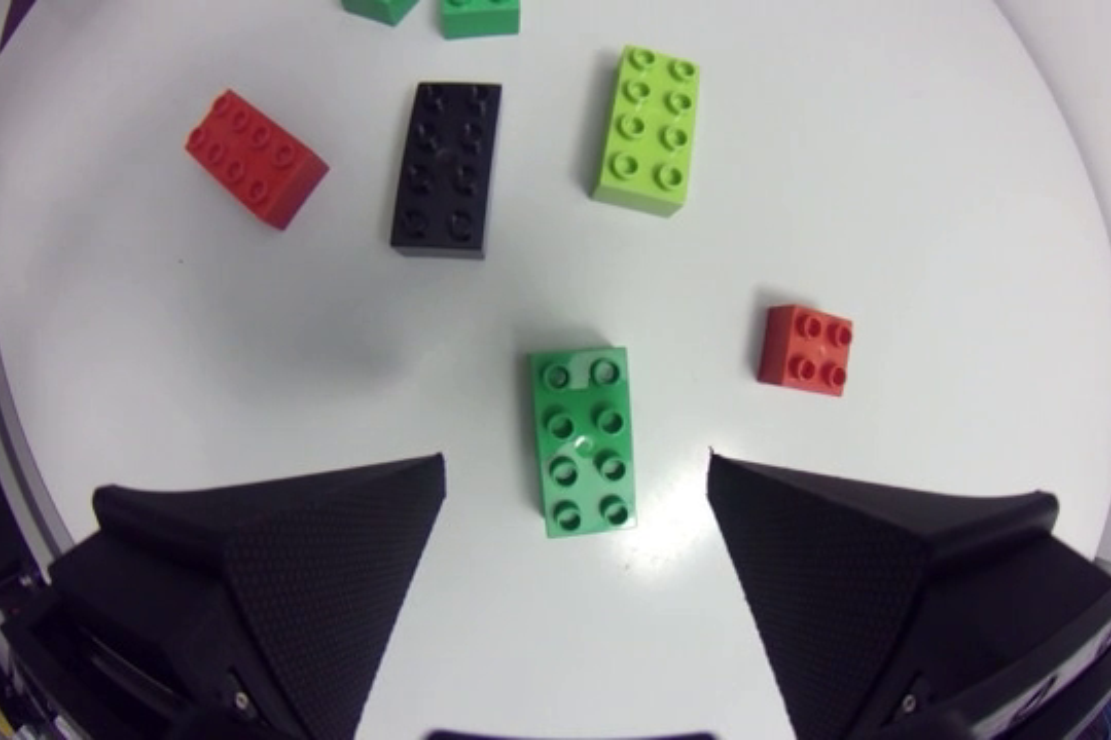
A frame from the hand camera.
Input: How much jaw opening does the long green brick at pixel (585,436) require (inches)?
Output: 1.2
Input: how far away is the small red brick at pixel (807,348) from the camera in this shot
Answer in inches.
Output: 6.4
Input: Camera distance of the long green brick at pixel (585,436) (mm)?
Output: 151
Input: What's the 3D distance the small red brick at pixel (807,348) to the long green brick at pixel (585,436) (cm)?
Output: 9.0
